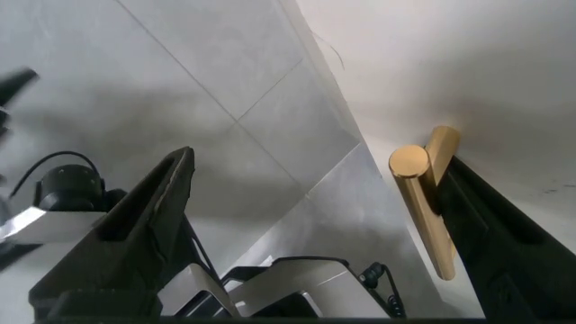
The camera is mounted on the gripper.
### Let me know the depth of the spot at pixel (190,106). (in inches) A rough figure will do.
23 in, roughly.

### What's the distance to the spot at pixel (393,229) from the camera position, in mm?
Looks like 752 mm.

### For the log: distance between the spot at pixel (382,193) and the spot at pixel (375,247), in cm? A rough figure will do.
About 15 cm, straight-line.

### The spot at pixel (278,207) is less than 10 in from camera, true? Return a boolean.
false

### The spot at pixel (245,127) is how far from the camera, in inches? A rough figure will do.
26 in, roughly.

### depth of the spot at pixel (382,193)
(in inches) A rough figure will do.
Around 32 in.

